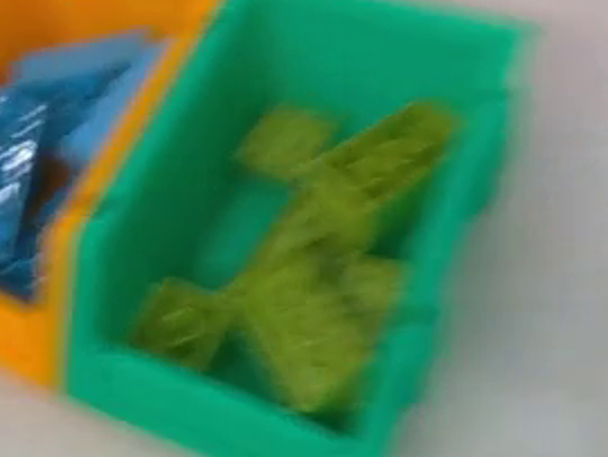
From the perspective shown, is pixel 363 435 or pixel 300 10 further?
pixel 300 10

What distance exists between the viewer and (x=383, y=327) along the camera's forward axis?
1.088ft

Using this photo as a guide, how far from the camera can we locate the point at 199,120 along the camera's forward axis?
13.39 inches

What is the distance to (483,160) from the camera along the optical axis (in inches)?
12.17

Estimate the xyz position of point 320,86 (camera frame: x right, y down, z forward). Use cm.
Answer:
(0.7, -6.2, 38.7)

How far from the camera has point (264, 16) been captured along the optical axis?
1.195ft

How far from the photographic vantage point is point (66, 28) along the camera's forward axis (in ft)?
1.435

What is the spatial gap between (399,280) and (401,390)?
75mm

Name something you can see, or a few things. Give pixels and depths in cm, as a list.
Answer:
- green bin (228, 424): 30.2 cm

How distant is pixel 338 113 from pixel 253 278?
92 mm

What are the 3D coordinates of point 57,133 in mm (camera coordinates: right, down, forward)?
(-108, -42, 384)

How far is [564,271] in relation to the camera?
0.360m

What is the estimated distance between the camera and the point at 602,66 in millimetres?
410

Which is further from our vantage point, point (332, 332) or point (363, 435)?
point (332, 332)

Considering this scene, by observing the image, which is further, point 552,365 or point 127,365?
point 552,365

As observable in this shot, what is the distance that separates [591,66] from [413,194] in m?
0.128

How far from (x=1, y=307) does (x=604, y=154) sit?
25.8 centimetres

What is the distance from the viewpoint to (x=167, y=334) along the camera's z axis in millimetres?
342
